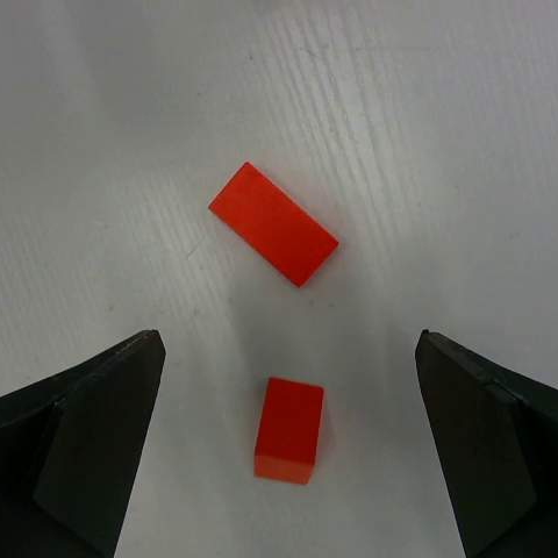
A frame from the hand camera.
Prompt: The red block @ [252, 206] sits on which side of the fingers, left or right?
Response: Left.

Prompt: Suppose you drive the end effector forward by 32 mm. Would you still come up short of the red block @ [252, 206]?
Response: Yes.

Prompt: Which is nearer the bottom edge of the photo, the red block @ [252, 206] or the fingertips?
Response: The fingertips.

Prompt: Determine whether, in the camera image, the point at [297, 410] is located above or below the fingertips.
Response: Below.

